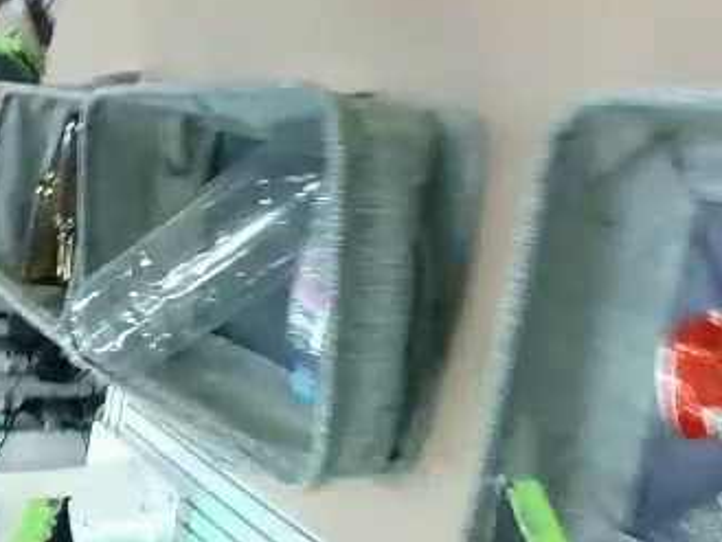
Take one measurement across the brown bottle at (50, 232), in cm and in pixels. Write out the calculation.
Real size ≈ 14.9 cm
Edge pixels: (46, 283), (57, 143)
Apparent size = sqrt((57 - 46)^2 + (283 - 143)^2) = 140 px
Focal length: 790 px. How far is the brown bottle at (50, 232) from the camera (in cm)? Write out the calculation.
Distance from the camera = focal length * real size / apparent size = 790 * 14.9 / 140 = 84.1 cm
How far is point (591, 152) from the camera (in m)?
0.32
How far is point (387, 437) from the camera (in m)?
0.43
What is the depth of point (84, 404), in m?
2.50
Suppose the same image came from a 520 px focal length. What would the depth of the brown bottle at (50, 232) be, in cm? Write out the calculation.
Distance from the camera = focal length * real size / apparent size = 520 * 14.9 / 140 = 55.3 cm
